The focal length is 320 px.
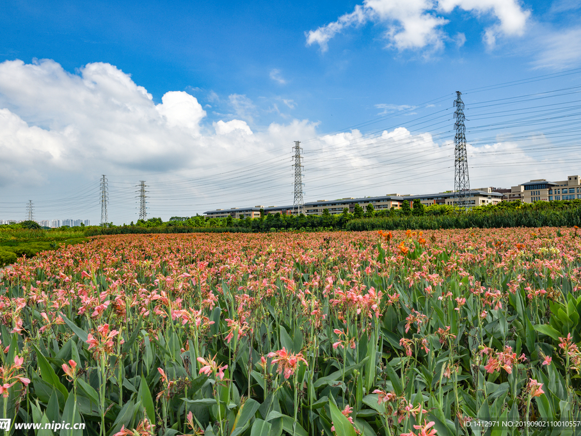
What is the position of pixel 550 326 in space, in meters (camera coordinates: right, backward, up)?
(1.74, -2.19, -0.73)

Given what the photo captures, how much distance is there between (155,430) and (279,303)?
153cm

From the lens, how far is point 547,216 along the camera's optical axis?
619 inches

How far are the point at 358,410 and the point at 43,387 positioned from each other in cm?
146

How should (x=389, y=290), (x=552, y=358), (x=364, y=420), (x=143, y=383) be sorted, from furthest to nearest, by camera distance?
(x=389, y=290) → (x=552, y=358) → (x=364, y=420) → (x=143, y=383)

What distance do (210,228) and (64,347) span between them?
28578 millimetres

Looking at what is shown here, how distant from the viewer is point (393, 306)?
8.38 ft

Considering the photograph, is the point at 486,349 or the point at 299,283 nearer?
the point at 486,349

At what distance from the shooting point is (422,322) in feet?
6.87

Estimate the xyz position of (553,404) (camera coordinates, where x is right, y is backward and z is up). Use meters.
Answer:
(1.25, -1.56, -0.89)

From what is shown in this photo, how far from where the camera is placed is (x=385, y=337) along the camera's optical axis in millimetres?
2234

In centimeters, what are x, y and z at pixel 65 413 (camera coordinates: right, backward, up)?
(-88, -120, -77)

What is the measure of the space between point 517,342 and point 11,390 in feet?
8.75

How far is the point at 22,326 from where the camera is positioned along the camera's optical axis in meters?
1.94

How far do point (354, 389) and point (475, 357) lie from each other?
0.59 m

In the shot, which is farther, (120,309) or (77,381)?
(120,309)

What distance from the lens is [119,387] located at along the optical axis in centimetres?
130

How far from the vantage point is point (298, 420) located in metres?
1.54

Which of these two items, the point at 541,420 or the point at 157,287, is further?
the point at 157,287

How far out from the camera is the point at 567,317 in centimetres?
221

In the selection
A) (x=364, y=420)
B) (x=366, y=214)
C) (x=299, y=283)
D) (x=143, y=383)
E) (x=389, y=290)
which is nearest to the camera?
(x=143, y=383)

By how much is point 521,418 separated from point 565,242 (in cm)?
549

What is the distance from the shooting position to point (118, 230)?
32360 millimetres
